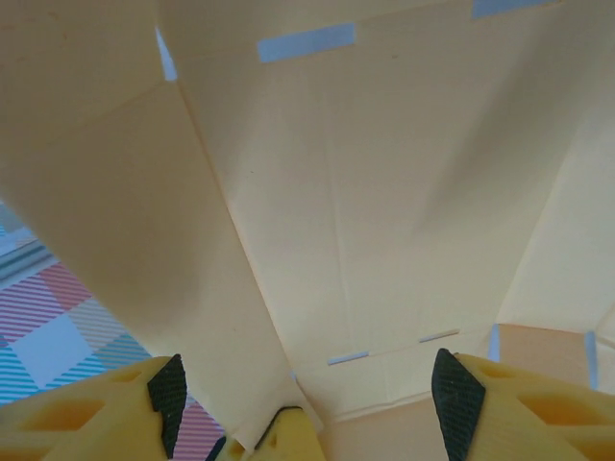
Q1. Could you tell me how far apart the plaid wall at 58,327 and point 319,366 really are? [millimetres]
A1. 622

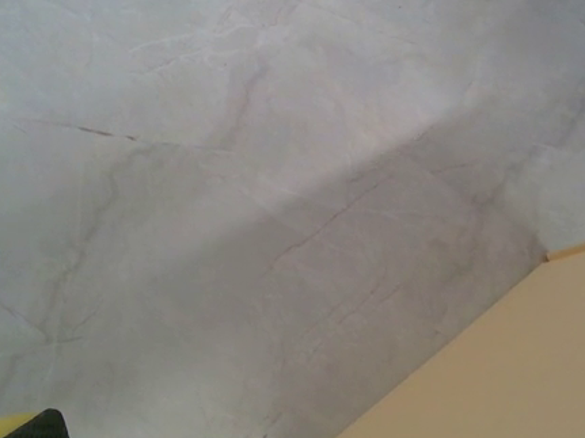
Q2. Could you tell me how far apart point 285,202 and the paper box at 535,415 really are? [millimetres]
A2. 112

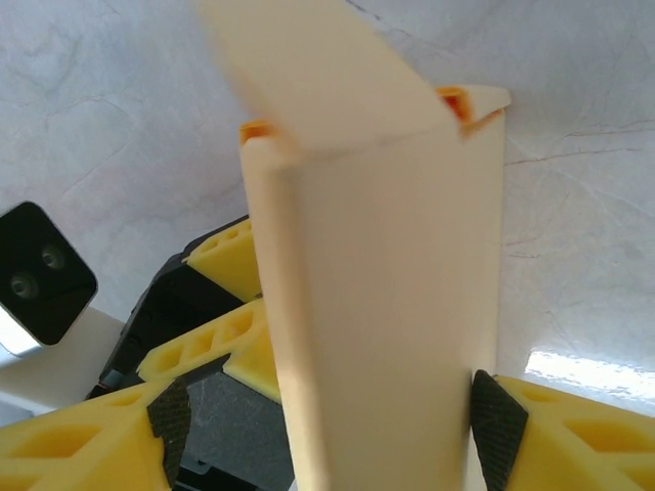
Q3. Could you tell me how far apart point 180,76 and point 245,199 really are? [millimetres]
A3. 75

